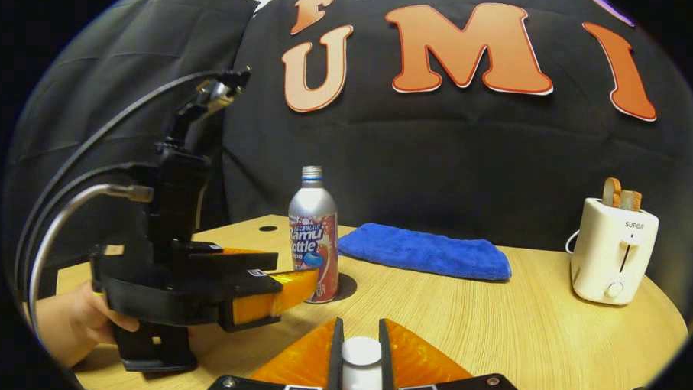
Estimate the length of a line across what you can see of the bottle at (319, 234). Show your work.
True size ≈ 5.9 cm
Opposite edges: (290, 236), (337, 233)
Size in pixels = √((337 - 290)² + (236 - 233)²) = 47 px
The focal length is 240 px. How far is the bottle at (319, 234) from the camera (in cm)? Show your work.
Depth = focal length · true size / size in pixels = 240 · 5.9 / 47 = 30.1 cm
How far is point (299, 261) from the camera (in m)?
0.305
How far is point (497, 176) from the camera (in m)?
0.452
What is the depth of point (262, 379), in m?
0.076
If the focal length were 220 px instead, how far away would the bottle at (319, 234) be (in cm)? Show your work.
Depth = focal length · true size / size in pixels = 220 · 5.9 / 47 = 27.6 cm
